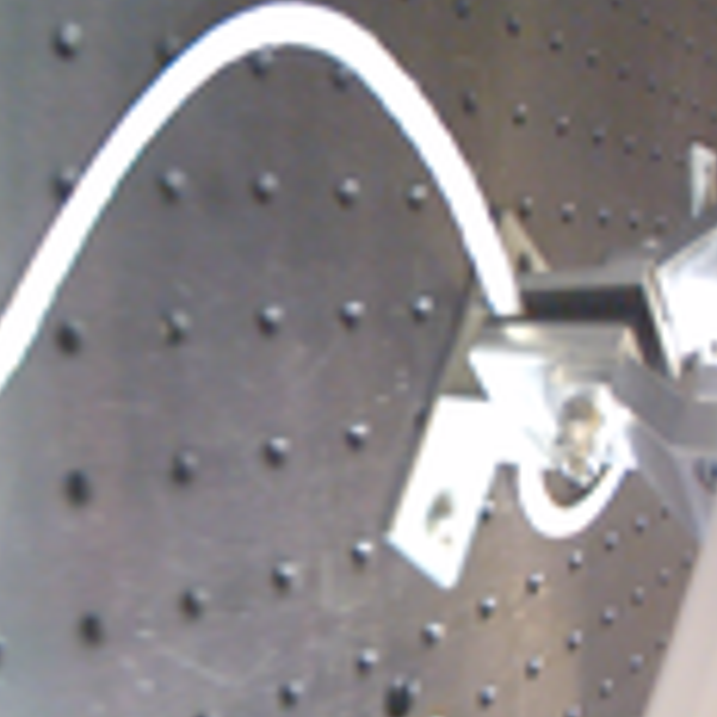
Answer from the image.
Prompt: Not the pixel distance, the real one: how far is the perforated board at (194, 417) from the metal fixture at (472, 448) in centimetres? A rough figure will do. Return JSON.
Response: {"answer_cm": 9}

Prompt: Say the depth of the metal fixture at (472, 448). Give it in centimetres. A rough figure will do. Return JSON.
Response: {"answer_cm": 19}

Prompt: Camera distance of the perforated board at (194, 417) in centimetres? A rough figure will do. Return JSON.
Response: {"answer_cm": 15}

Prompt: Judge whether point (343, 176) lies more than 7.3cm away from the camera. Return JSON.
Response: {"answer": true}

Prompt: What's the 3D distance point (114, 163) to point (361, 275) in centimetres? A rough figure will do. Return JSON.
Response: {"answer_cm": 7}

Prompt: What's the camera's distance to point (559, 639) in centimetres? A rough figure will do. Return JSON.
Response: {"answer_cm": 23}

